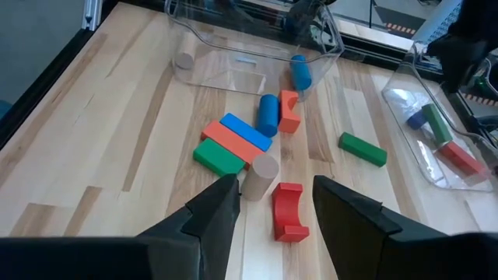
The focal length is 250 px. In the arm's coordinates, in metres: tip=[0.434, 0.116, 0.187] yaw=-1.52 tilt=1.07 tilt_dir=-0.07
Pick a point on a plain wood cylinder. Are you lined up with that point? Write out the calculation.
Plain wood cylinder: pixel (261, 177)
Spot straight below the gripper: (223, 277)
Offset right in the picture ≈ 0.026 m
Offset up in the picture ≈ 0.084 m
Picture right, in the arm's axes = (cos(yaw), sin(yaw)) = (cos(-1.52), sin(-1.52)) = (0.051, -0.999)
Picture up, in the arm's axes = (-sin(yaw), cos(yaw)) = (0.999, 0.051)
Move = offset right × picture right + offset up × picture up = 0.026 × (0.051, -0.999) + 0.084 × (0.999, 0.051) = (0.085, -0.022) m
New position = tip + move = (0.434, 0.116) + (0.085, -0.022) = (0.519, 0.094) m
Length of the move = √(0.085² + (-0.022)²) = 0.088 m
Lined up (within 0.02 m)? 0.088 ≥ 0.02, so no
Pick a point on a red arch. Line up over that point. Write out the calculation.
Red arch: pixel (289, 210)
Spot straight below the gripper: (223, 277)
Offset right in the picture ≈ 0.073 m
Offset up in the picture ≈ 0.073 m
Picture right, in the arm's axes = (cos(yaw), sin(yaw)) = (cos(-1.52), sin(-1.52)) = (0.051, -0.999)
Picture up, in the arm's axes = (-sin(yaw), cos(yaw)) = (0.999, 0.051)
Move = offset right × picture right + offset up × picture up = 0.073 × (0.051, -0.999) + 0.073 × (0.999, 0.051) = (0.077, -0.069) m
New position = tip + move = (0.434, 0.116) + (0.077, -0.069) = (0.511, 0.047) m
Length of the move = √(0.077² + (-0.069)²) = 0.103 m
Lined up already (within 0.02 m)? 0.103 ≥ 0.02, so no
